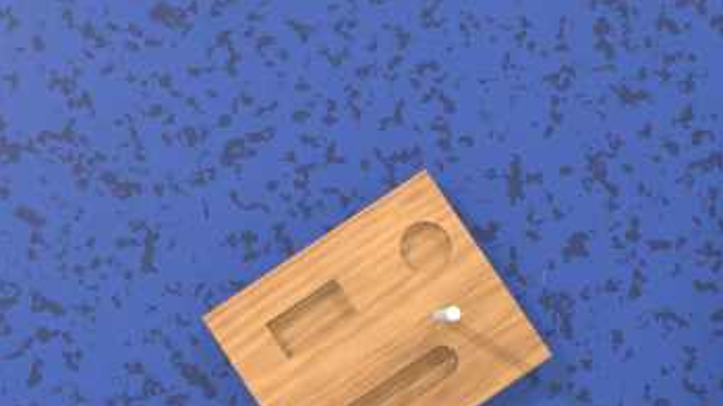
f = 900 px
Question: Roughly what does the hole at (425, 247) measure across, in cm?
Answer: 2

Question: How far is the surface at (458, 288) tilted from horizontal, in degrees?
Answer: 0

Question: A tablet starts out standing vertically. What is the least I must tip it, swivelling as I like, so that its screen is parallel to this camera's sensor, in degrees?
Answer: 82

